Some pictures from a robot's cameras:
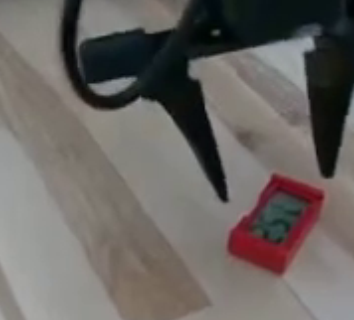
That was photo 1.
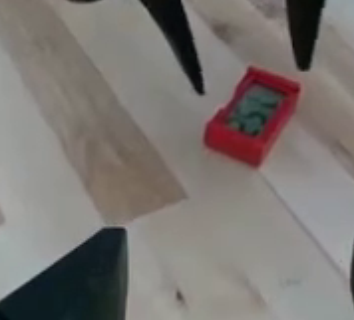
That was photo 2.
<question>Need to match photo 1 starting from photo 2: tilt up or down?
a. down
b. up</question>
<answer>b. up</answer>
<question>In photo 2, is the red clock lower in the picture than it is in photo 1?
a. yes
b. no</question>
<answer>b. no</answer>
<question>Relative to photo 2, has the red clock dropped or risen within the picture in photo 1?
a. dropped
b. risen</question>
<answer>a. dropped</answer>
